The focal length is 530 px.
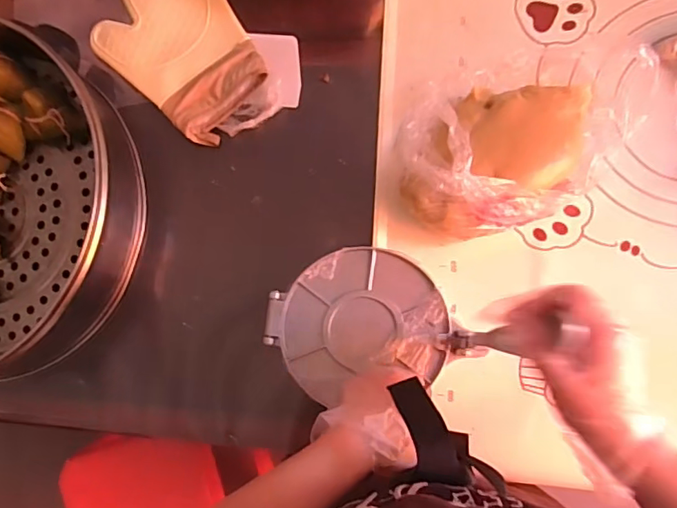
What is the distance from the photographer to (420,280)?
0.621m

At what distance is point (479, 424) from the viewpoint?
0.604 metres

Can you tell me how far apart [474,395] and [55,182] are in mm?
602

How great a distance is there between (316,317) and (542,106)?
1.094ft

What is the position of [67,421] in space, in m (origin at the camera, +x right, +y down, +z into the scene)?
(-0.377, 0.233, 0.673)

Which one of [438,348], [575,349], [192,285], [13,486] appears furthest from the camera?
[13,486]

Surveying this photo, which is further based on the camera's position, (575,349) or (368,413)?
(368,413)

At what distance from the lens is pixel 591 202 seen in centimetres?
64.8

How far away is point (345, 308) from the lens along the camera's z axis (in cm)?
62.5

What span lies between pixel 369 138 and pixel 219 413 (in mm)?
389

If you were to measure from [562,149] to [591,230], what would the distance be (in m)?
0.109

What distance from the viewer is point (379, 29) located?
0.701 m

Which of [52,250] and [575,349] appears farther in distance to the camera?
[52,250]

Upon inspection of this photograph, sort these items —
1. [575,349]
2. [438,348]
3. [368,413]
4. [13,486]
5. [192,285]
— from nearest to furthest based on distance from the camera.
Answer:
[575,349] < [368,413] < [438,348] < [192,285] < [13,486]

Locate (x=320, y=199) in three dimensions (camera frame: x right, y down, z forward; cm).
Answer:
(-2.7, -6.6, 68.3)

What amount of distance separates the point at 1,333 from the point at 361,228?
0.500 metres

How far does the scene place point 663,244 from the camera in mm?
638

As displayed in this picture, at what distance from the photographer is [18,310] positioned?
0.659 m

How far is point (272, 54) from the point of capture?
68.4 centimetres

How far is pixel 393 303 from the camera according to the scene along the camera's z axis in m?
0.621

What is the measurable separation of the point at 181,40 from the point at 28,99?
0.206 m

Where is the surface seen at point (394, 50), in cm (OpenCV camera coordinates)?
(6.4, -24.9, 69.2)

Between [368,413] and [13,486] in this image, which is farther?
[13,486]
